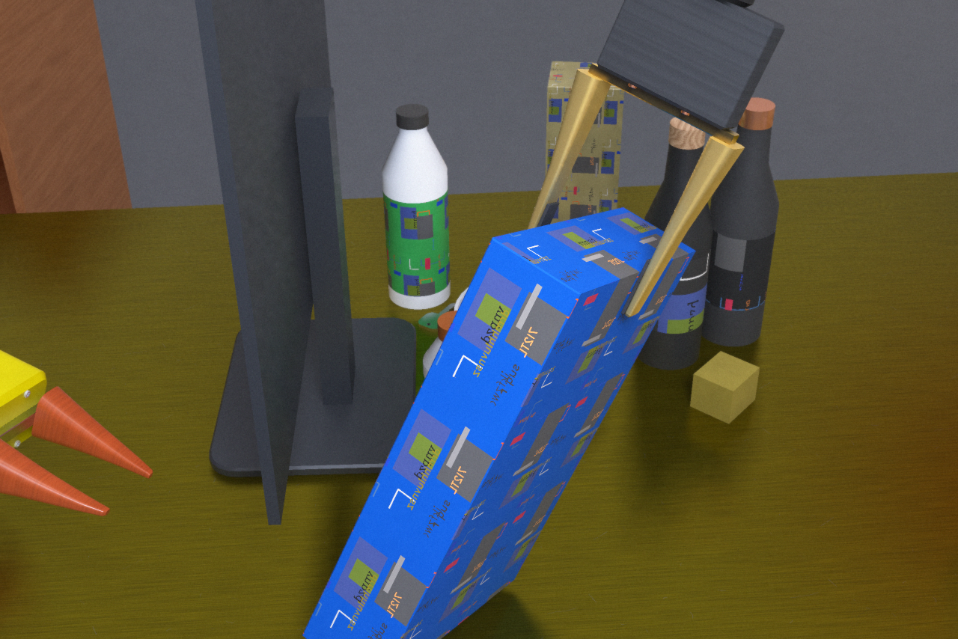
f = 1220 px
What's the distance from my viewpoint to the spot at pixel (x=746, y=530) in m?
around 0.935 meters
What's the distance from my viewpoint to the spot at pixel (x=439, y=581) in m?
around 0.700 meters
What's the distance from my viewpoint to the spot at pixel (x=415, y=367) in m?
around 1.103 meters
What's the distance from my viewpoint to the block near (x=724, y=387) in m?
around 1.030 meters
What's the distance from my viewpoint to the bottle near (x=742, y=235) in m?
around 1.076 meters
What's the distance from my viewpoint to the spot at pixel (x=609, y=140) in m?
around 1.201 meters
